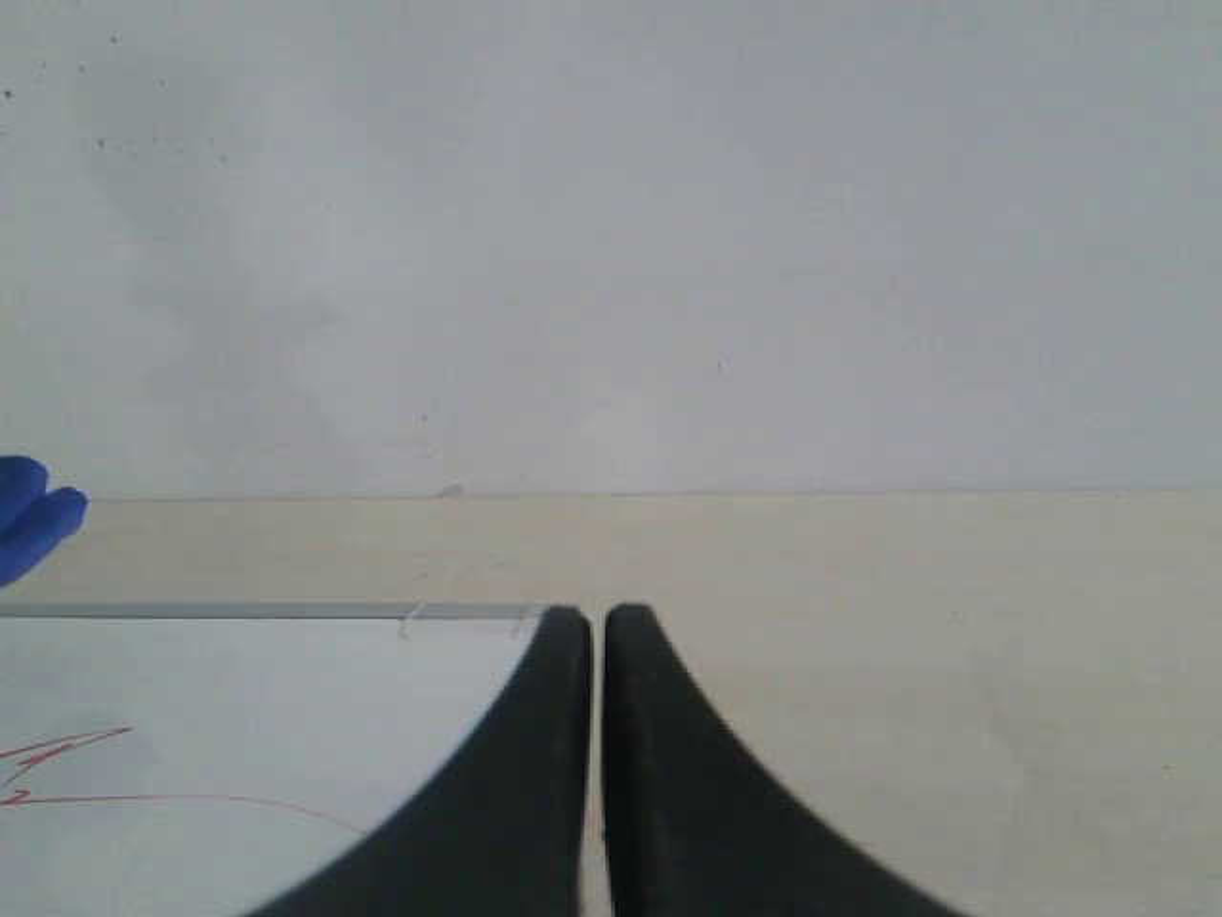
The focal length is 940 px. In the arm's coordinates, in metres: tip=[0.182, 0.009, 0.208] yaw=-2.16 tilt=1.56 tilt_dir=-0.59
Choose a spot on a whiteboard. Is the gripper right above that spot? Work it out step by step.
Whiteboard: at (230, 726)
Where the gripper would land: below the image
Error right in the image ~ -0.203 m
Error up in the image ~ 0.284 m
Image right, in the arm's axes = (cos(yaw), sin(yaw)) = (cos(-2.16), sin(-2.16)) = (-0.556, -0.831)
Image up, in the arm's axes = (-sin(yaw), cos(yaw)) = (0.831, -0.556)
Move = error right * image right + error up * image up = -0.203 * (-0.556, -0.831) + 0.284 * (0.831, -0.556) = (0.349, 0.011) m
New position = tip + move = (0.182, 0.009) + (0.349, 0.011) = (0.531, 0.020) m
Distance to move = sqrt(0.349**2 + 0.011**2) = 0.349 m
Lined up (within 0.02 m)? 0.349 >= 0.02, so no
